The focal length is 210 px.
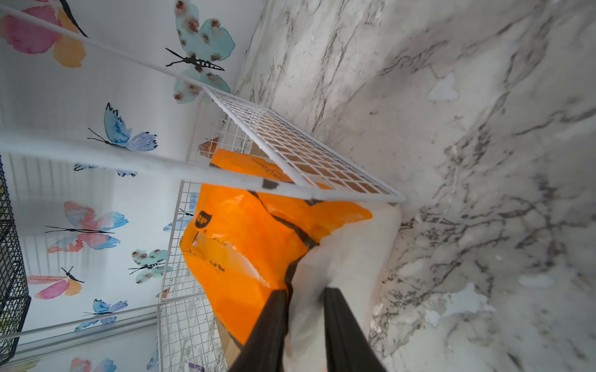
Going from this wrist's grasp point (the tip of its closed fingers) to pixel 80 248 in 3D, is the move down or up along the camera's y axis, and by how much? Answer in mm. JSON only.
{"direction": "down", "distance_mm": 83}

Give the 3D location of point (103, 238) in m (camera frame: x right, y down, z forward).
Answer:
(-0.451, 0.115, 0.477)

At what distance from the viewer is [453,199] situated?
0.365 feet

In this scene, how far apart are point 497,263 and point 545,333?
0.027 meters

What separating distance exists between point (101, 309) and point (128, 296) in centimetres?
6.8

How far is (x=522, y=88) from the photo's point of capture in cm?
9.5

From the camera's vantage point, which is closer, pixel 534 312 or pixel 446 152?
pixel 534 312

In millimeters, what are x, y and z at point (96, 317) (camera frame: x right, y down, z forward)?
(-590, 360, 603)

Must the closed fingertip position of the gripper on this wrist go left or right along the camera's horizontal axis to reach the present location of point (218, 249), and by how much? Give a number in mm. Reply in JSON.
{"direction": "left", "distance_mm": 42}

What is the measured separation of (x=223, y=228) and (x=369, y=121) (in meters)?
0.121

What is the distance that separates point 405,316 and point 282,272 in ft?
0.295

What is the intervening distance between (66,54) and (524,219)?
49.4 centimetres

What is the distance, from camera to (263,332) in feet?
0.222

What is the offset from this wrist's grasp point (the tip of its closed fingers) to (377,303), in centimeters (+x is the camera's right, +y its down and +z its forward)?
(5.1, 2.3, 4.3)

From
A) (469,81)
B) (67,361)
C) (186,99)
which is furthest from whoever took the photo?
(67,361)

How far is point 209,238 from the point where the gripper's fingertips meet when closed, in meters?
0.057

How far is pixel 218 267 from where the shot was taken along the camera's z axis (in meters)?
0.107

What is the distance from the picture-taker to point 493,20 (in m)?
0.105

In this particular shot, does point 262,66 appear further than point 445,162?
Yes

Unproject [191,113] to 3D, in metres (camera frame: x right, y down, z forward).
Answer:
(-0.205, -0.126, 0.396)

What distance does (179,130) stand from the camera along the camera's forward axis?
405 millimetres

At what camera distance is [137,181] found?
0.433 m

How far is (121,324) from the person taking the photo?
2.181ft

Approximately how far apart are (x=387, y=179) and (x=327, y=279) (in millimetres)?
80

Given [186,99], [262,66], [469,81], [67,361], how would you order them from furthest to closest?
[67,361] → [186,99] → [262,66] → [469,81]

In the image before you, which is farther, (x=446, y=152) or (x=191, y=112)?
(x=191, y=112)

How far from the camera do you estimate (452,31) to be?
11.8 centimetres
